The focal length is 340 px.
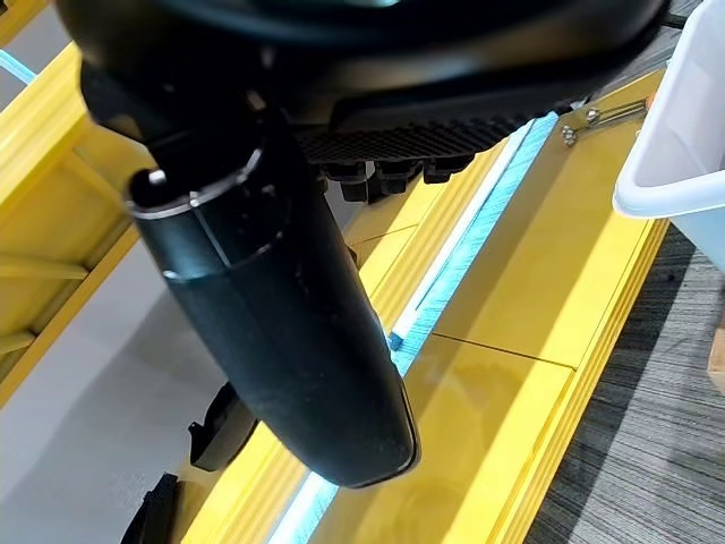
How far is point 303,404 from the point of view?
65 mm

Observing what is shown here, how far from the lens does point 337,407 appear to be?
0.067m

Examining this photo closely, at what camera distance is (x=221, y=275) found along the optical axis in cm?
5.4

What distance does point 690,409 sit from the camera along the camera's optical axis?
59.1 centimetres

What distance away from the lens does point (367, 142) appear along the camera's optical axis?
0.212 feet

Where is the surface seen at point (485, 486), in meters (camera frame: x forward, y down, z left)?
(0.488, 0.295, -0.179)

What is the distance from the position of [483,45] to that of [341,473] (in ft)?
0.269

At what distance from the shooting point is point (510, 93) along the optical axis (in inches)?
1.98

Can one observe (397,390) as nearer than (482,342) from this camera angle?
Yes

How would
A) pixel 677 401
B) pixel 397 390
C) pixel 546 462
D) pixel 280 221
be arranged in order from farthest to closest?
pixel 677 401
pixel 546 462
pixel 397 390
pixel 280 221

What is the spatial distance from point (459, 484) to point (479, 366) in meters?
0.207

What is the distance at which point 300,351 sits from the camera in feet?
0.200

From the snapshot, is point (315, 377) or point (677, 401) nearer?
point (315, 377)

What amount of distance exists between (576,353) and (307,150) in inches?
23.10

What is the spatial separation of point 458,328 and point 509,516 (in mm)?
385

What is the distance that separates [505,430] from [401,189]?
0.518 m

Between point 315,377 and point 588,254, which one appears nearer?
point 315,377

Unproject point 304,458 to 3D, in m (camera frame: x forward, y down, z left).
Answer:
(0.075, 0.039, 0.012)

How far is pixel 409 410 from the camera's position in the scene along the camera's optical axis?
0.288 ft

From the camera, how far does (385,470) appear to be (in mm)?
80

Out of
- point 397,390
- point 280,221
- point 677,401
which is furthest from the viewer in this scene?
point 677,401

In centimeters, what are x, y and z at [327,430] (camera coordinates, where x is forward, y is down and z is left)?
(6.8, 3.0, 0.7)

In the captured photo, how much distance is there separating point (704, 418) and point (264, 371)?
816 mm
